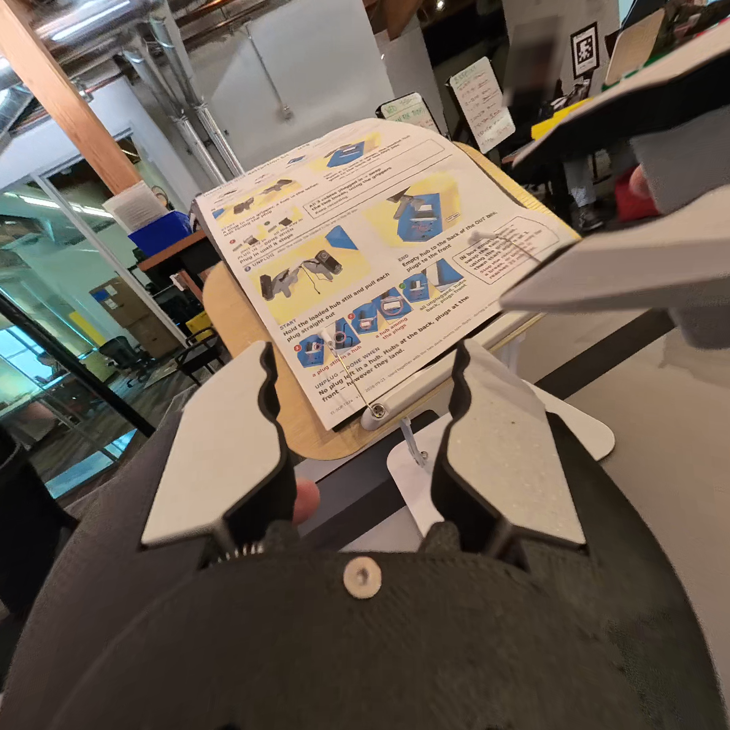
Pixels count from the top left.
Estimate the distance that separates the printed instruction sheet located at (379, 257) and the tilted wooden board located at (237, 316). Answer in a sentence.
Between the printed instruction sheet located at (379, 257) and the tilted wooden board located at (237, 316), the distance is 148 mm.

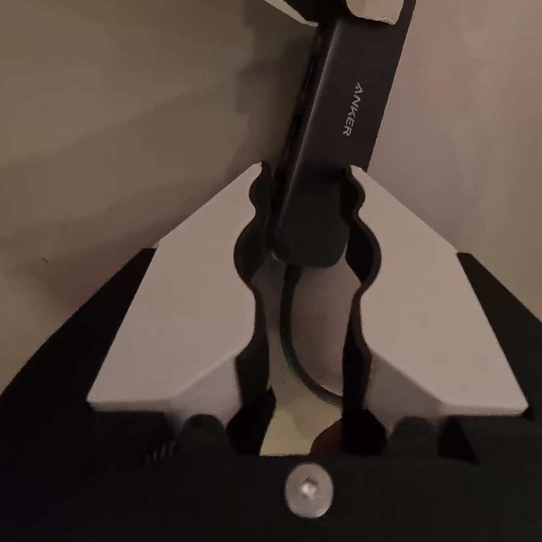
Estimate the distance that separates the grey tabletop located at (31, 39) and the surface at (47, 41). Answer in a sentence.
Between the grey tabletop located at (31, 39) and the surface at (47, 41), the distance is 6 mm.

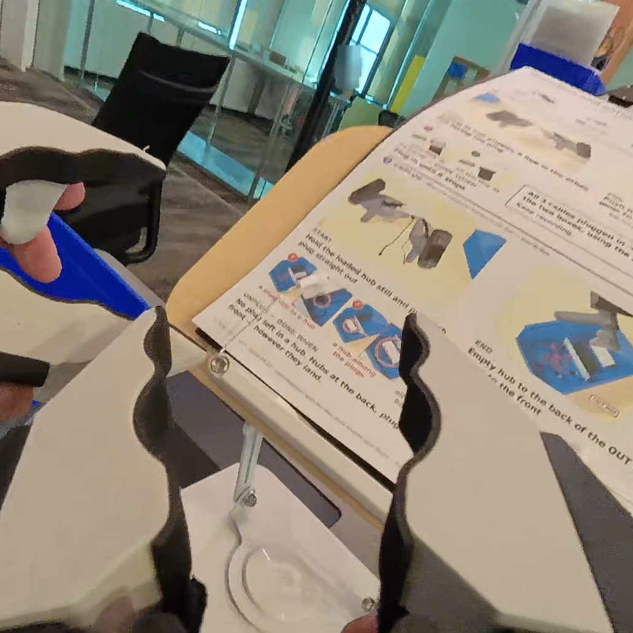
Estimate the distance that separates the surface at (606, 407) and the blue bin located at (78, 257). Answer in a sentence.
Between the surface at (606, 407) and the blue bin located at (78, 257), the distance is 482 mm.

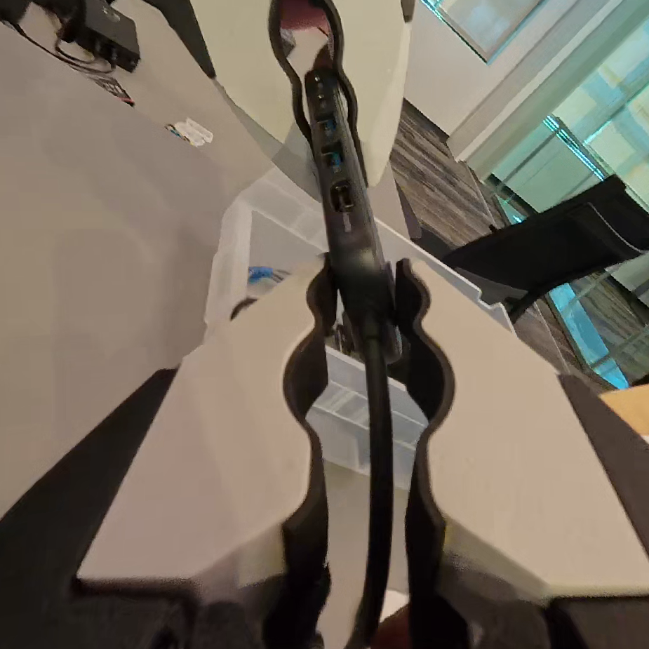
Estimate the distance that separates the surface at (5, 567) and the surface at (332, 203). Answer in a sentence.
Between the surface at (5, 567) and the surface at (332, 203), the distance is 98 mm.

